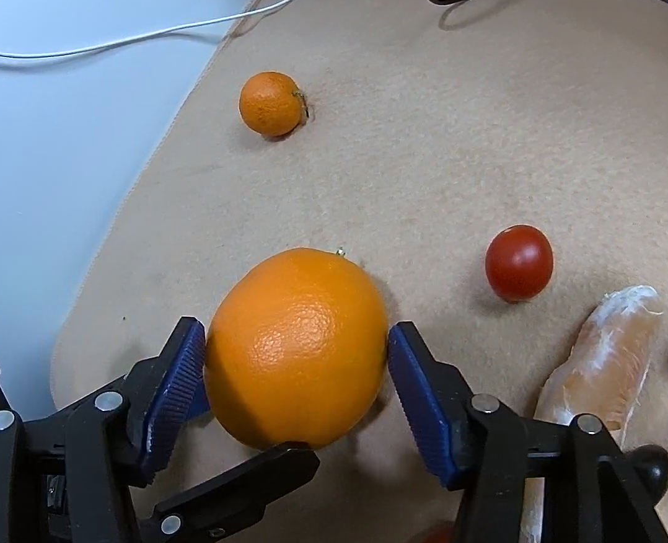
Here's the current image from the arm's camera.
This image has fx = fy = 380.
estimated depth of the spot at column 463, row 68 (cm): 15.6
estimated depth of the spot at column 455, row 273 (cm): 14.1
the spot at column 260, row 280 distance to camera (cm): 11.7
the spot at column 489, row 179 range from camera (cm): 14.1
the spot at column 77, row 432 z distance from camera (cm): 5.9
